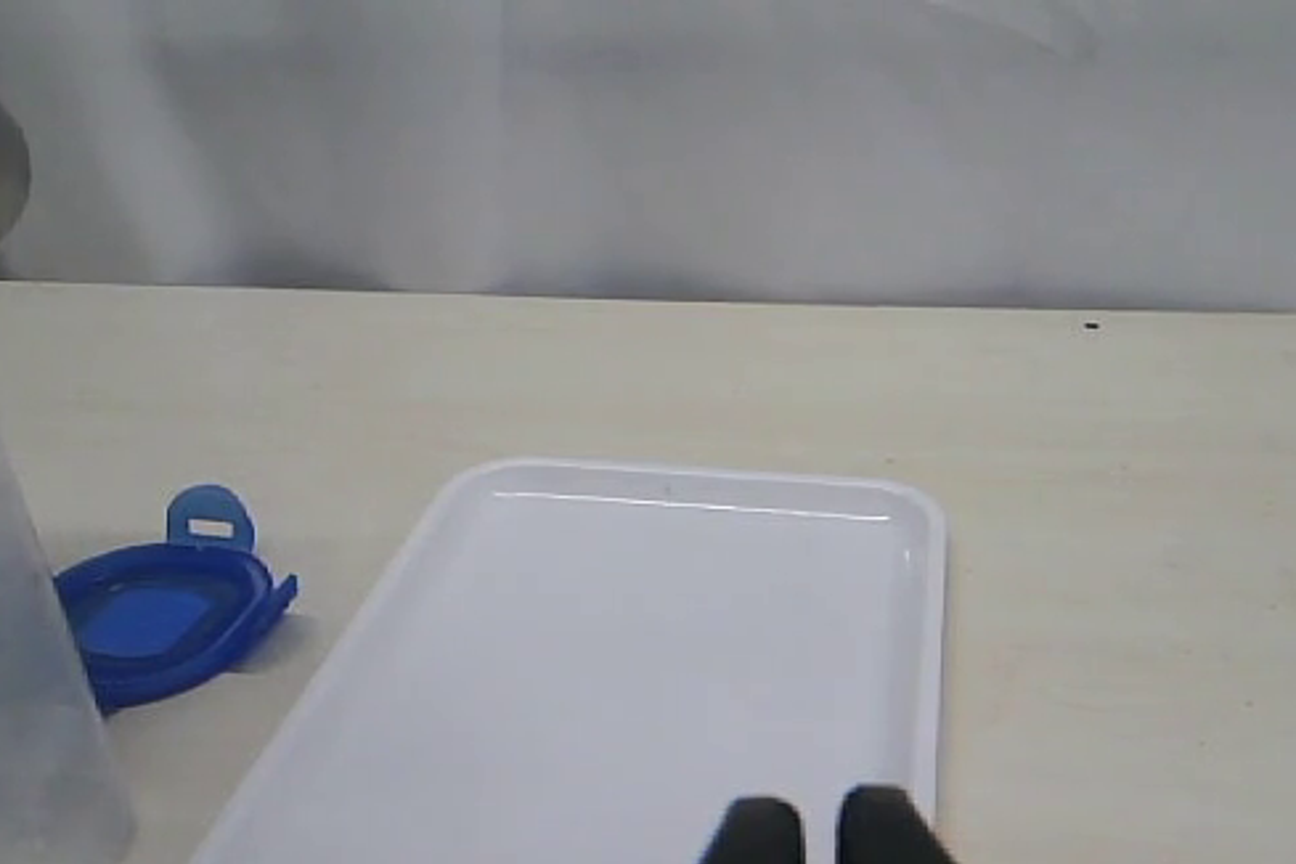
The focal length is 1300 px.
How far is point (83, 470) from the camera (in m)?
0.557
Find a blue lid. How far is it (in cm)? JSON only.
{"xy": [173, 610], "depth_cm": 47.4}
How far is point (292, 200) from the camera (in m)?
0.691
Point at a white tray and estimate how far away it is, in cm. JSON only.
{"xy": [597, 650], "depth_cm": 45.9}
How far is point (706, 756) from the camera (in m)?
0.414
